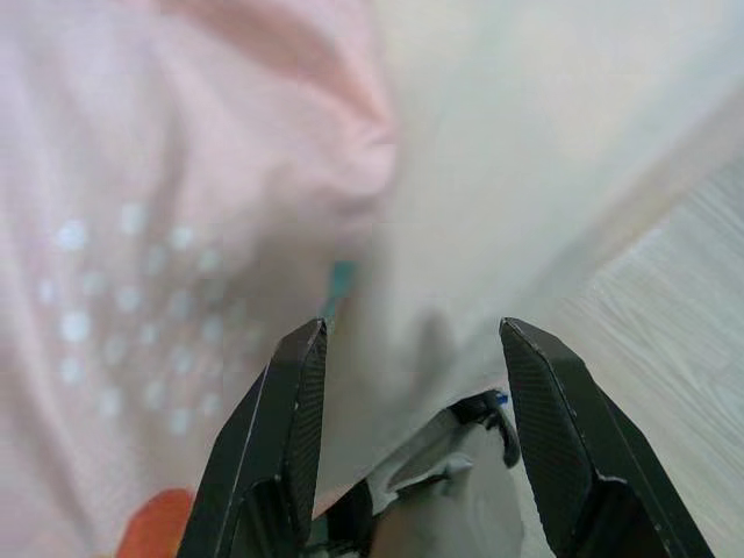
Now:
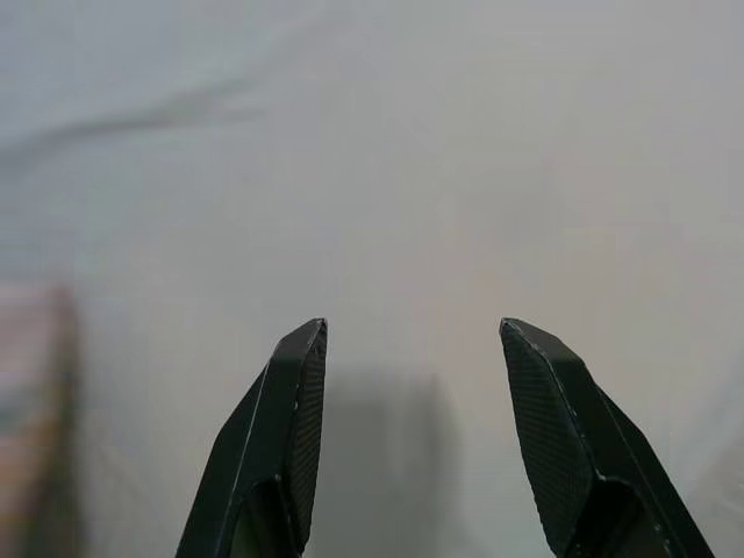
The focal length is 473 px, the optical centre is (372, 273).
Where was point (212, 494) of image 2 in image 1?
on the gripper
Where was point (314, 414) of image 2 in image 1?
on the gripper
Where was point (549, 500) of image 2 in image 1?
on the gripper
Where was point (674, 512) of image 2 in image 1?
on the gripper
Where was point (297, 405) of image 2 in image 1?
on the gripper
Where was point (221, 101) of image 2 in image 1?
out of view
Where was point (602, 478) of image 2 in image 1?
on the gripper
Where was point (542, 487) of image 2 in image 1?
on the gripper
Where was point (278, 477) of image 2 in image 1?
on the gripper
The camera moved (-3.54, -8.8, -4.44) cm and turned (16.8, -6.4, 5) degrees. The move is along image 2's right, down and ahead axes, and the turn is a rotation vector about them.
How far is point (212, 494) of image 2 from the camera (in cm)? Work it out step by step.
Same point in image 1: it moves with the camera, so can't triangulate
Estimated depth ≈ 6.6 cm
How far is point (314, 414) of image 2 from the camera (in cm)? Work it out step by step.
Same point in image 1: it moves with the camera, so can't triangulate
Estimated depth ≈ 8.8 cm
